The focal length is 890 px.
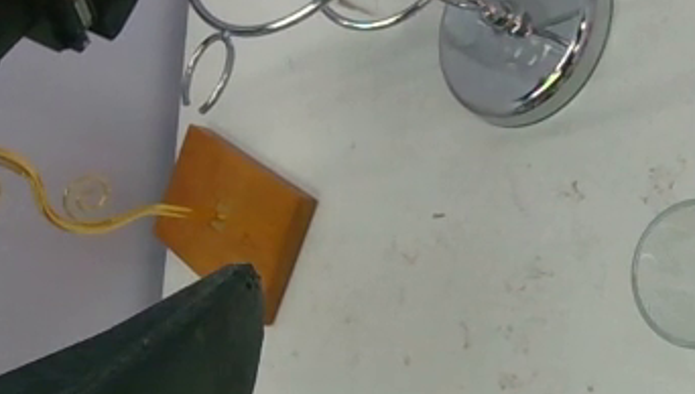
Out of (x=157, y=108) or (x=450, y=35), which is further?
(x=157, y=108)

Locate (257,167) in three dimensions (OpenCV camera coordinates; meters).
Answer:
(-0.078, -0.028, 0.841)

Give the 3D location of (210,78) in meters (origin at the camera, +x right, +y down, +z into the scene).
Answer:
(-0.137, -0.125, 0.960)

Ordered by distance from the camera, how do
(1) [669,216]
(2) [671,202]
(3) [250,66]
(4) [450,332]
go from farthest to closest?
(3) [250,66] → (4) [450,332] → (2) [671,202] → (1) [669,216]

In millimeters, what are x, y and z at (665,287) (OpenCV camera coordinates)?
(145, 42, 386)

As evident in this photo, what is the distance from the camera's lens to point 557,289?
0.57 m

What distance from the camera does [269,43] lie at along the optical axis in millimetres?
884

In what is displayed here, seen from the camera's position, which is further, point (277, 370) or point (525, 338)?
point (277, 370)

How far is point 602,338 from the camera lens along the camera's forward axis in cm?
53.9

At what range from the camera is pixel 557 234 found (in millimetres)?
578

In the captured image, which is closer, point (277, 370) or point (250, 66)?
point (277, 370)

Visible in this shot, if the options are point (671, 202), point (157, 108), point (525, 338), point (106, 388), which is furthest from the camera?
point (157, 108)

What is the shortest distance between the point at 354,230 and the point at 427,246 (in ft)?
0.29

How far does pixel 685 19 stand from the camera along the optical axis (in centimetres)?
52.6

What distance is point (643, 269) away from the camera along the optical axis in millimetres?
397

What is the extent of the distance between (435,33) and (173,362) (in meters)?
0.61

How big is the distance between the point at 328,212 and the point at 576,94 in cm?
26.5

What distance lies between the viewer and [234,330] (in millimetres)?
139

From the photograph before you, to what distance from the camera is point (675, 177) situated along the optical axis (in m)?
0.51

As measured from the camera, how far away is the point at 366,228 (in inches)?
28.75

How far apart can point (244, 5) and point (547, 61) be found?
431 mm

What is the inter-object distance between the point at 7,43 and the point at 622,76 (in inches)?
14.36

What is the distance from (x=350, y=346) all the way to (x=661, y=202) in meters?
0.30
